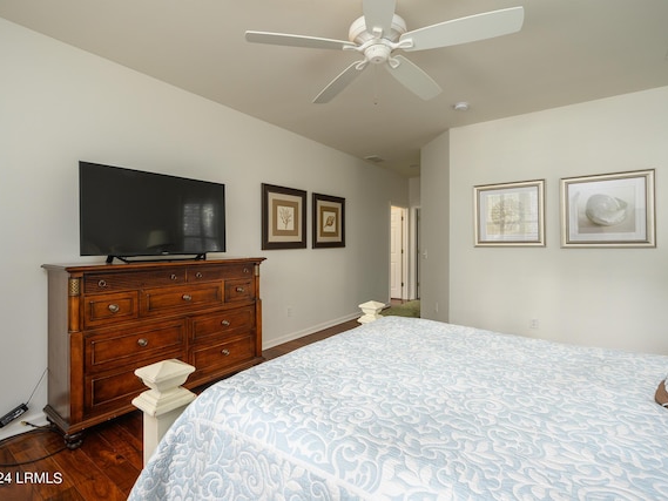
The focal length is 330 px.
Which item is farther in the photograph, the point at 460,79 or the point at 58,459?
the point at 460,79

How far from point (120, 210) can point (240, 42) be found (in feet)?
4.62

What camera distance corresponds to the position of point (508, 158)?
3576 mm

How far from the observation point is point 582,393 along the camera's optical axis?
3.65ft

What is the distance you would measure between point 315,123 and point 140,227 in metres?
2.21

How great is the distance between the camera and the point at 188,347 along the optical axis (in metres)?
2.53

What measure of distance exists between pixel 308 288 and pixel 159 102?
2601 mm

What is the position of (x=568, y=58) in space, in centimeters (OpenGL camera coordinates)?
(174, 142, -239)

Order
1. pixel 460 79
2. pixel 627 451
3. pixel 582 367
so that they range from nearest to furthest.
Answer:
pixel 627 451
pixel 582 367
pixel 460 79

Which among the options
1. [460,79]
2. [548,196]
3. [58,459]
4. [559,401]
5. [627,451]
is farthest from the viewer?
[548,196]

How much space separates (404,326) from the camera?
2024mm

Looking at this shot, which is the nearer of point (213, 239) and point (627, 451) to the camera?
point (627, 451)

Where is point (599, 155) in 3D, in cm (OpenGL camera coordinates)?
(257, 92, -311)

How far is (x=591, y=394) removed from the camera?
110 centimetres

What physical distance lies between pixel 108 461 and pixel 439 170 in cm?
408

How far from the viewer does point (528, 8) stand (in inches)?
74.4

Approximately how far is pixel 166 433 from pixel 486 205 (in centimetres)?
363

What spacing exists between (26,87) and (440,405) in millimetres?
3021

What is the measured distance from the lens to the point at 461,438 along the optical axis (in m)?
0.86

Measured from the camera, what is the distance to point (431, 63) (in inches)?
98.3

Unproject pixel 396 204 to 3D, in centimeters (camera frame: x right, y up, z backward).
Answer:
(123, 90, -643)

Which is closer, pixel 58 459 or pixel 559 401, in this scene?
pixel 559 401

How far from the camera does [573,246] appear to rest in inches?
128
